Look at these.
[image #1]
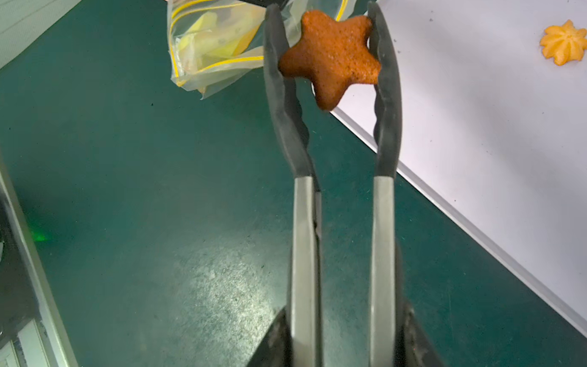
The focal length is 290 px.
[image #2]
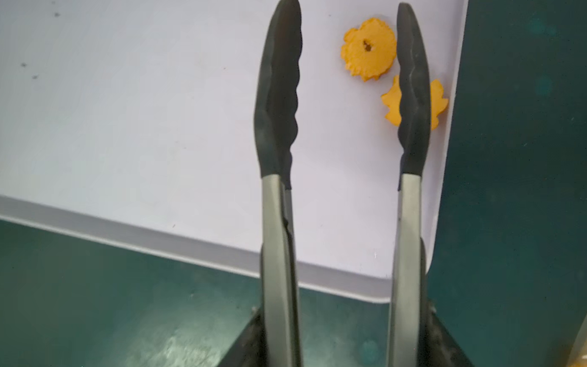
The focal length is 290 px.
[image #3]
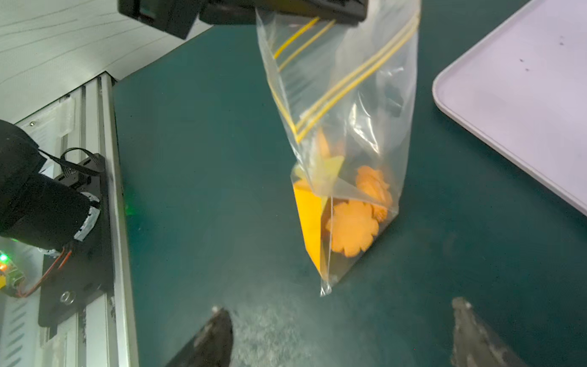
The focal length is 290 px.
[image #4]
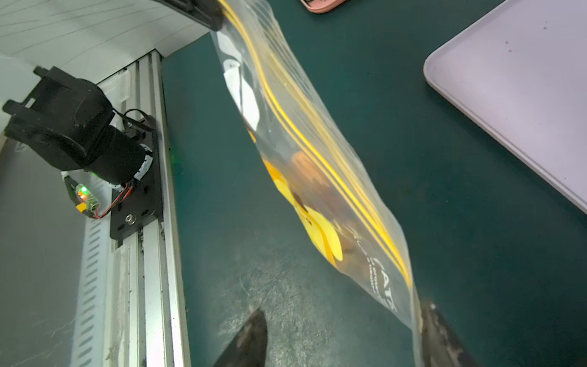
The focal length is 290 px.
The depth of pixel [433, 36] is 36.7 cm.
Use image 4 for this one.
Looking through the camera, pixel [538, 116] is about 25.5 cm away.
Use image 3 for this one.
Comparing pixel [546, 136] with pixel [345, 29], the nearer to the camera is pixel [345, 29].
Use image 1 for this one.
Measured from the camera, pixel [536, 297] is 21.2 cm away.
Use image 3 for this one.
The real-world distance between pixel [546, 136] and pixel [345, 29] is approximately 23.0 cm.
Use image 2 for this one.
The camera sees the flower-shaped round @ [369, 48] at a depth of 19.9 cm.
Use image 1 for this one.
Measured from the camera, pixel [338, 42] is 11.5 cm away.
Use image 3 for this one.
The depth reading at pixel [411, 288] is 21.8 cm.
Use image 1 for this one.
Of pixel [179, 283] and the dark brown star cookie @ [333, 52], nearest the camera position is the dark brown star cookie @ [333, 52].
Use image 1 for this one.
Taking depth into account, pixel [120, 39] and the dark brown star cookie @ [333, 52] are 45.9 cm apart.
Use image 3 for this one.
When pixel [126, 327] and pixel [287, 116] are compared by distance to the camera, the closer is pixel [287, 116].
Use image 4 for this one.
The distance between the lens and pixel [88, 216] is 45.5 cm.
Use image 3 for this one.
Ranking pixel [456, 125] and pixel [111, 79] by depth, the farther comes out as pixel [111, 79].
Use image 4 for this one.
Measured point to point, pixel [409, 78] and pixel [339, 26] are 17.9 cm apart.
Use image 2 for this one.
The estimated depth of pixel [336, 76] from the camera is 21.3 cm.
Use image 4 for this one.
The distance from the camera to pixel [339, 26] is 46.1 cm.
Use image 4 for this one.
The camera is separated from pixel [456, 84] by 31.4 cm.
